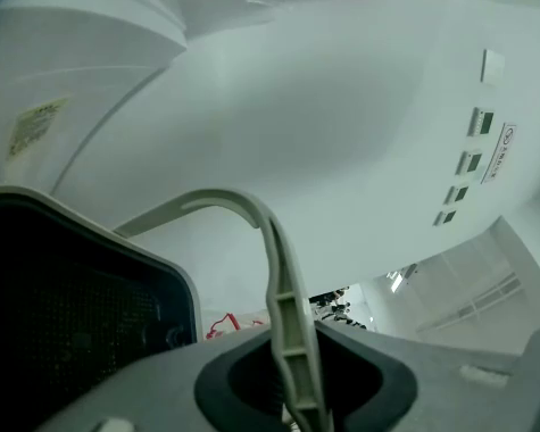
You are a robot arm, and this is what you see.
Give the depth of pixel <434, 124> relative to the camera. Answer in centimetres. 25.5 cm
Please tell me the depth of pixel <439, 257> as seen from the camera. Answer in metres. 2.349 m
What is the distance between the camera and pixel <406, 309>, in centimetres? 346.7 cm
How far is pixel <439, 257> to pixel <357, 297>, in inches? 98.2 in
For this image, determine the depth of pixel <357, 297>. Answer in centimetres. 409.2 cm
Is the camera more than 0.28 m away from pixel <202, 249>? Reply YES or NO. YES
